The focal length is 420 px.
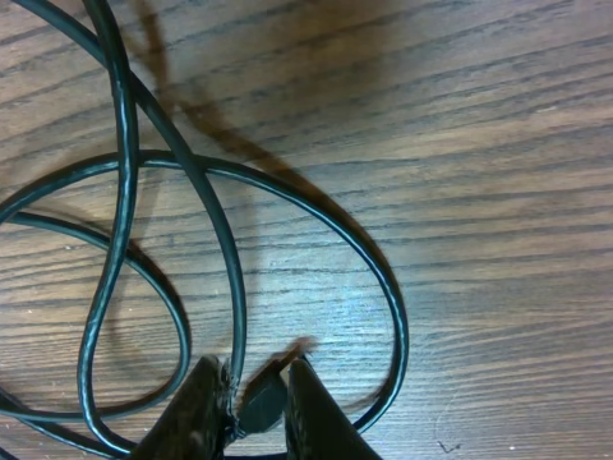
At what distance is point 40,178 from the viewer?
0.121 m

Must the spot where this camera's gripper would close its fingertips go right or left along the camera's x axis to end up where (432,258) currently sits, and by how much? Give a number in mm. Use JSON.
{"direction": "right", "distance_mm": 49}

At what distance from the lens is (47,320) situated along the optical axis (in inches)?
5.95

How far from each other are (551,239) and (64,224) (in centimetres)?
15.2

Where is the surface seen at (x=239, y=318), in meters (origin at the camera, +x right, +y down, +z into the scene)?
(-0.023, 0.030, 0.141)

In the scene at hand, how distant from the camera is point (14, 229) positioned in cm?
13.1

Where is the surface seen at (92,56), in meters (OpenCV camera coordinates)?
(-0.056, -0.045, 0.102)

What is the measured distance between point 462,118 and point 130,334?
0.135m

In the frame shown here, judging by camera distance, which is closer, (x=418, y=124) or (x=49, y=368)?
(x=418, y=124)

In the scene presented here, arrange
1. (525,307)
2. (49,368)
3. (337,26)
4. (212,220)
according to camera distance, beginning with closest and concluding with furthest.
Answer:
(337,26)
(212,220)
(525,307)
(49,368)

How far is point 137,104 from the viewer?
10.9 cm

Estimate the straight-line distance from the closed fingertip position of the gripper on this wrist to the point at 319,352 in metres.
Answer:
0.064

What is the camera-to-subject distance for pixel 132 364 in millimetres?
162

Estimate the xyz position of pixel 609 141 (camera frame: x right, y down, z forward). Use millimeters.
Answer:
(79, -23, 116)

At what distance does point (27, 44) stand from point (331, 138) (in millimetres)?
86

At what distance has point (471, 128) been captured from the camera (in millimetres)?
115

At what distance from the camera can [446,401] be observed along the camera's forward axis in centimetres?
16.8

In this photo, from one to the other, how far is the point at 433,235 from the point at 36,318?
0.149 metres

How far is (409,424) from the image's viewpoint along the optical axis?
0.577 ft

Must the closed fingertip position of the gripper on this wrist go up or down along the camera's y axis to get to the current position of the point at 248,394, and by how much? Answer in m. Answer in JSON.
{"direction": "down", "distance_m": 0.030}

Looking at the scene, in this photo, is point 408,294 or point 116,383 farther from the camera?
point 116,383

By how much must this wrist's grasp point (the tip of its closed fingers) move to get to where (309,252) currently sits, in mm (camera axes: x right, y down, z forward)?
(11, -27, 40)

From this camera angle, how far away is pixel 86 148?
0.384ft

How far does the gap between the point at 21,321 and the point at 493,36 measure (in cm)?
18.4

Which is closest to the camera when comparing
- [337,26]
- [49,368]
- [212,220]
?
[337,26]

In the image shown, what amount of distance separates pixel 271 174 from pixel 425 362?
9.2 cm

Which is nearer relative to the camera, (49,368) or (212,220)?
(212,220)
